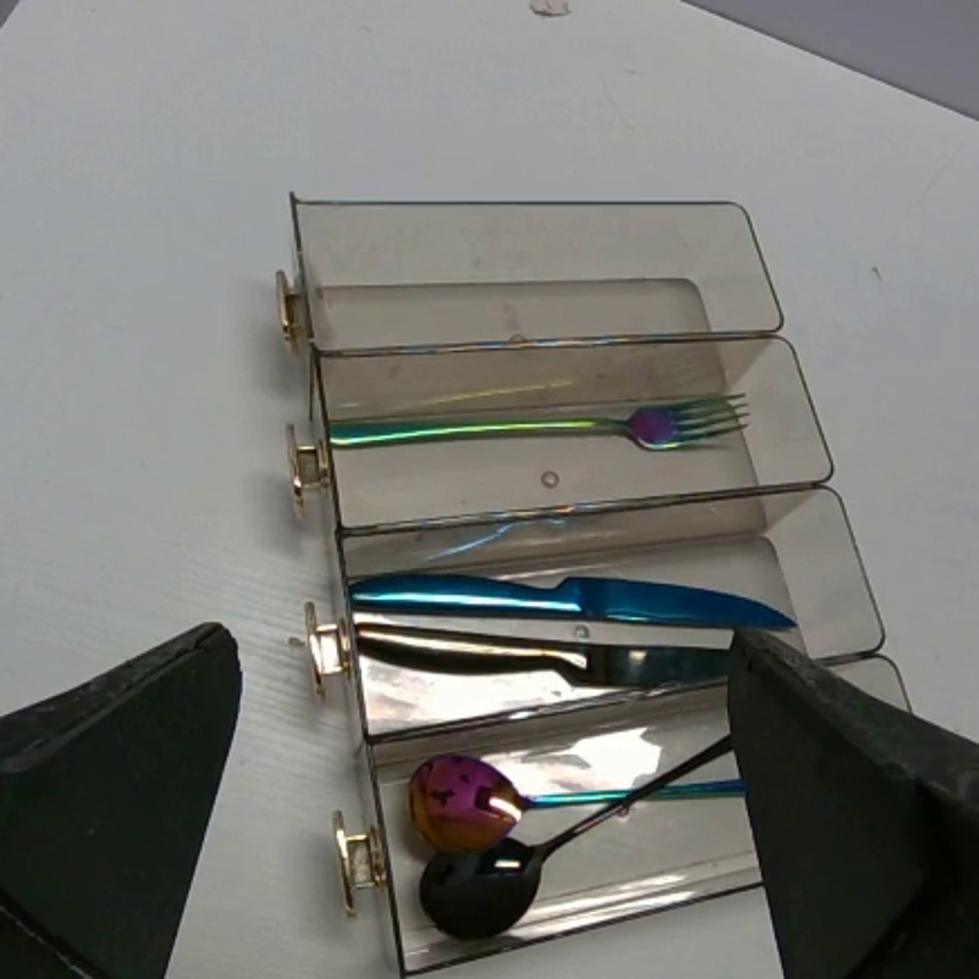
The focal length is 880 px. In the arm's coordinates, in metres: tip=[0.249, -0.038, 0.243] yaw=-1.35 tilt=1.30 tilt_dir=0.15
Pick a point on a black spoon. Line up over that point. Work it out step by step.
Black spoon: at (474, 897)
Spot straight below the gripper: (366, 792)
Gap right in the image: about 0.045 m
Gap up in the image: about -0.035 m
Image right, in the arm's axes = (cos(yaw), sin(yaw)) = (cos(-1.35), sin(-1.35)) = (0.219, -0.976)
Image up, in the arm's axes = (-sin(yaw), cos(yaw)) = (0.976, 0.219)
Move = gap right * image right + gap up * image up = 0.045 * (0.219, -0.976) + (-0.035) * (0.976, 0.219) = (-0.024, -0.052) m
Goal = tip + move = (0.249, -0.038) + (-0.024, -0.052) = (0.225, -0.090) m
Length of the move = sqrt((-0.024)^2 + (-0.052)^2) = 0.057 m
Lined up before moving (within 0.02 m)? 0.057 >= 0.02, so no
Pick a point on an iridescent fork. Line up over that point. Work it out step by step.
Iridescent fork: at (679, 425)
Spot straight below the gripper: (366, 792)
Gap right in the image: about 0.152 m
Gap up in the image: about 0.197 m
Image right, in the arm's axes = (cos(yaw), sin(yaw)) = (cos(-1.35), sin(-1.35)) = (0.219, -0.976)
Image up, in the arm's axes = (-sin(yaw), cos(yaw)) = (0.976, 0.219)
Move = gap right * image right + gap up * image up = 0.152 * (0.219, -0.976) + 0.197 * (0.976, 0.219) = (0.226, -0.105) m
Goal = tip + move = (0.249, -0.038) + (0.226, -0.105) = (0.475, -0.143) m
Length of the move = sqrt(0.226^2 + (-0.105)^2) = 0.249 m
Lined up before moving (within 0.02 m)? 0.249 >= 0.02, so no
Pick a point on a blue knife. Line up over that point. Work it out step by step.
Blue knife: at (416, 593)
Spot straight below the gripper: (366, 792)
Gap right in the image: about 0.020 m
Gap up in the image: about 0.092 m
Image right, in the arm's axes = (cos(yaw), sin(yaw)) = (cos(-1.35), sin(-1.35)) = (0.219, -0.976)
Image up, in the arm's axes = (-sin(yaw), cos(yaw)) = (0.976, 0.219)
Move = gap right * image right + gap up * image up = 0.020 * (0.219, -0.976) + 0.092 * (0.976, 0.219) = (0.094, 0.001) m
Goal = tip + move = (0.249, -0.038) + (0.094, 0.001) = (0.343, -0.037) m
Length of the move = sqrt(0.094^2 + 0.001^2) = 0.094 m
Lined up before moving (within 0.02 m)? 0.094 >= 0.02, so no
